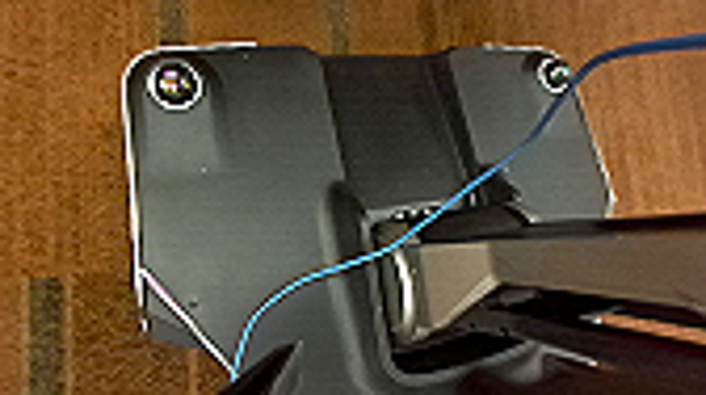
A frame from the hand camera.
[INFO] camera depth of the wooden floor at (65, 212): 612mm
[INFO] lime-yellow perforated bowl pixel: not found
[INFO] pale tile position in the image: pale tile not found
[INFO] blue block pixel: not in this picture
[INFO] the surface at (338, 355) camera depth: 380mm
